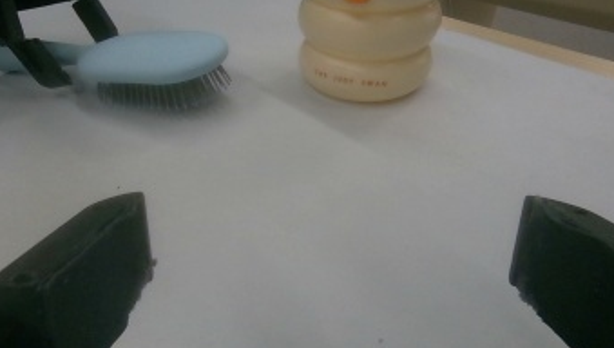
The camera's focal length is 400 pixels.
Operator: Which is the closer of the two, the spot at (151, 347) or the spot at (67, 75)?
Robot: spot at (151, 347)
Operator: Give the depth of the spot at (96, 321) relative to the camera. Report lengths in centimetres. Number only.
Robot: 6.5
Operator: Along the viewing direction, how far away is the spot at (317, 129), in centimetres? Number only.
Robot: 27.1
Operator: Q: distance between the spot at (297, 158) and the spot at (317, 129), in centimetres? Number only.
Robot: 3.5
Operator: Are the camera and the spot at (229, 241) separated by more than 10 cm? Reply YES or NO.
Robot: YES
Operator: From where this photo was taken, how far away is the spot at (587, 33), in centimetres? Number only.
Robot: 153.6
